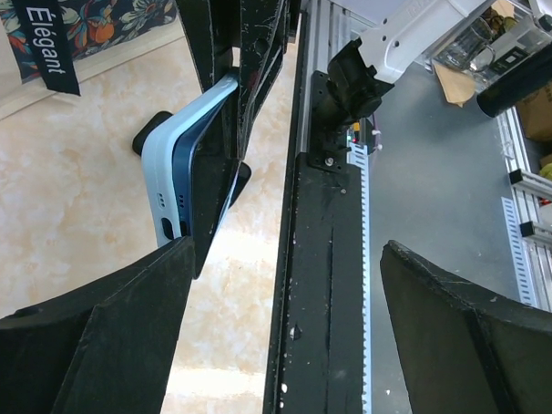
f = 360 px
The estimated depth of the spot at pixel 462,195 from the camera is 68.4 cm.
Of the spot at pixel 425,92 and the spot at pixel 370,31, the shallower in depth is the spot at pixel 370,31.
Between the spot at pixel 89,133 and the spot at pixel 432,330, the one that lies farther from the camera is the spot at pixel 89,133.
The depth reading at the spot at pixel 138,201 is 43.6 cm.
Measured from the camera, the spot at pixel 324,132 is 58.4 cm away.
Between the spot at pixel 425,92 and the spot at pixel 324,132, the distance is 32.5 cm.
